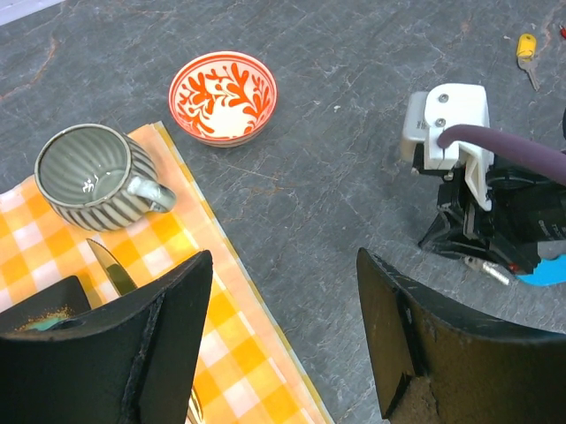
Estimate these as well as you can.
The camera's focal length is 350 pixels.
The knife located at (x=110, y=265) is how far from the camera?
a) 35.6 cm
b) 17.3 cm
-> a
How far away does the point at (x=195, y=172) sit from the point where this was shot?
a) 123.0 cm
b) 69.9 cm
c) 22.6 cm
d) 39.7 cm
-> d
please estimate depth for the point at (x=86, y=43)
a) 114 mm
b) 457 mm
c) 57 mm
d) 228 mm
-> b
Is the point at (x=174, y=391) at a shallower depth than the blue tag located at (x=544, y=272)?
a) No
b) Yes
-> b
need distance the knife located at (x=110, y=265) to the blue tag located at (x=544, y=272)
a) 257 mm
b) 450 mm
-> b
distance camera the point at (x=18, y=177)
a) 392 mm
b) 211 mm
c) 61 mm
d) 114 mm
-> a
